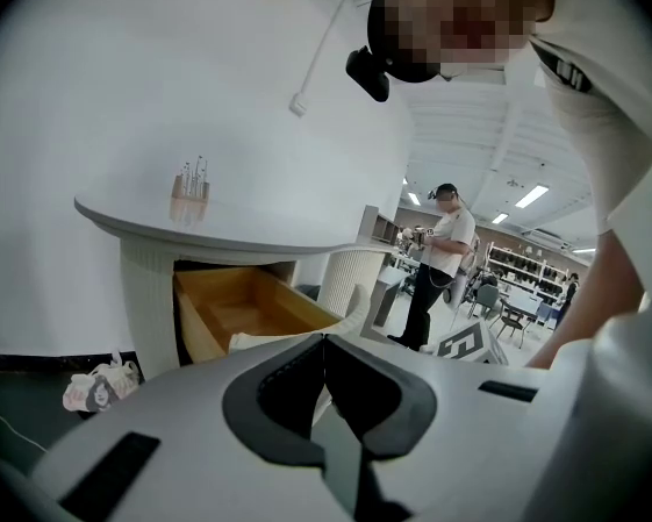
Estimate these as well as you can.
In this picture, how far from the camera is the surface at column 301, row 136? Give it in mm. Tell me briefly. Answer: The surface at column 301, row 136 lies at roughly 773 millimetres from the camera.
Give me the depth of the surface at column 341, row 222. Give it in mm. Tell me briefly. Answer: From the lens, the surface at column 341, row 222 is about 1346 millimetres away.
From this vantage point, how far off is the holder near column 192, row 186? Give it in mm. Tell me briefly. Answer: The estimated depth of the holder near column 192, row 186 from the camera is 443 millimetres.
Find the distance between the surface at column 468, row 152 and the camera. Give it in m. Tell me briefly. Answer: From the lens, the surface at column 468, row 152 is about 2.122 metres away.
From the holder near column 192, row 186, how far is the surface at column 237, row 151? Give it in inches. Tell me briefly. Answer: The holder near column 192, row 186 and the surface at column 237, row 151 are 10.4 inches apart.
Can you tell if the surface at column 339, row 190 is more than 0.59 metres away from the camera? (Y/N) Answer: Y
